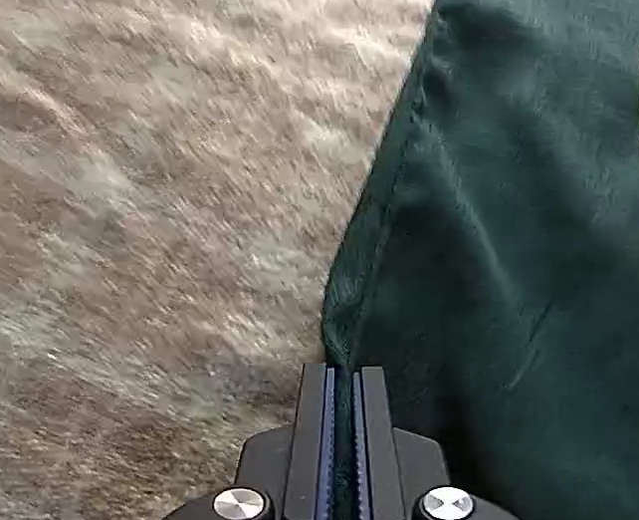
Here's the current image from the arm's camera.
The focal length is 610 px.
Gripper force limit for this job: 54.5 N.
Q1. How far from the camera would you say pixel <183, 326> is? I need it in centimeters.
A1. 14.7

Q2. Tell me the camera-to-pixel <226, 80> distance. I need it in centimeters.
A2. 18.3

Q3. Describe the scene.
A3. A two-jawed gripper at the bottom of the view is at the edge of a dark green piece of fabric. The fabric fills the right side and lies next to a fluffy, brownish-beige surface on the left.

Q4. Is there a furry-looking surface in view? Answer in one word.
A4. Yes

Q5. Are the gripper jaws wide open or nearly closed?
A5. Nearly closed

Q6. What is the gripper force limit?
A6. 54.5 N

